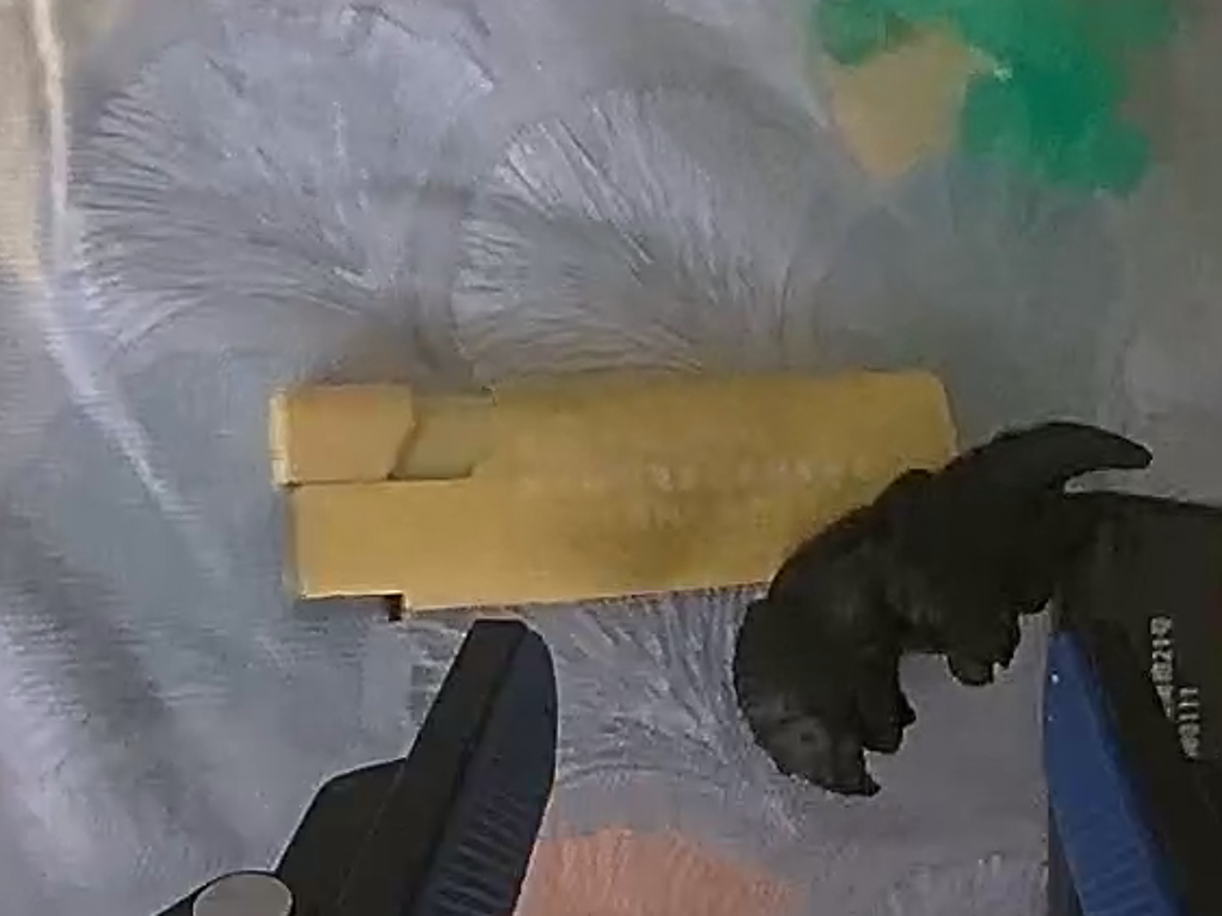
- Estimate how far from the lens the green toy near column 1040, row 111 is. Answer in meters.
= 0.177
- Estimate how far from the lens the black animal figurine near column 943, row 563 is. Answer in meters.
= 0.131
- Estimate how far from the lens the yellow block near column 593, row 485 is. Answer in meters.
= 0.139
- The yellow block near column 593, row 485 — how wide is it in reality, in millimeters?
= 24
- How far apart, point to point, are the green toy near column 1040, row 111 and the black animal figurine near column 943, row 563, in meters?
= 0.072
